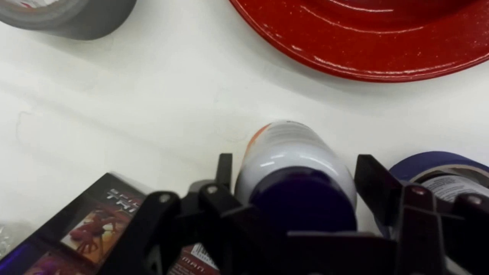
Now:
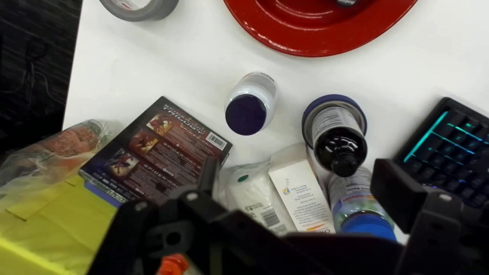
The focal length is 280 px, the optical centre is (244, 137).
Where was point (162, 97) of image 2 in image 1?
[107, 175]
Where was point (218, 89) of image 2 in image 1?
[212, 155]
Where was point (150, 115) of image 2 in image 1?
[75, 217]
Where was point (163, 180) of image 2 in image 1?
out of view
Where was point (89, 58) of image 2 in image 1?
out of view
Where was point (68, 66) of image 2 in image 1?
hidden
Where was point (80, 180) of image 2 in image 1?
out of view
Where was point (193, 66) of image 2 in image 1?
[165, 116]
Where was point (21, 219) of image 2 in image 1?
out of view
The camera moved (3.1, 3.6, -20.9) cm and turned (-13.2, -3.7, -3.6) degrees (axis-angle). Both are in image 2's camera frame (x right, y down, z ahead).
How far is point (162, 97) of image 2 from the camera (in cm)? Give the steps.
In image 1: (107, 175)
Lens distortion: small
Without the rotation = (107, 175) rotated by (13.2, 3.7, 3.6) degrees = (129, 102)
Disparity in x = 129 - 162 = -33 px
Pixels from centre = 129 - 244 = -115 px
Depth = (focal length * move right - pixels from centre * move ahead) / disparity = (280 * 3.1 - (-115) * (-20.9)) / (-33) = (868 - 2403.5) / (-33) = -1535.5 / (-33) = 46.5 cm
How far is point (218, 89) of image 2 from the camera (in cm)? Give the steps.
In image 1: (212, 155)
Lens distortion: small
Without the rotation = (212, 155) rotated by (13.2, 3.7, 3.6) degrees = (231, 89)
Disparity in x = 231 - 218 = 13 px
Pixels from centre = 231 - 244 = -13 px
Depth = (focal length * move right - pixels from centre * move ahead) / disparity = (280 * 3.1 - (-13) * (-20.9)) / 13 = (868 - 271.7) / 13 = 596.3 / 13 = 45.9 cm
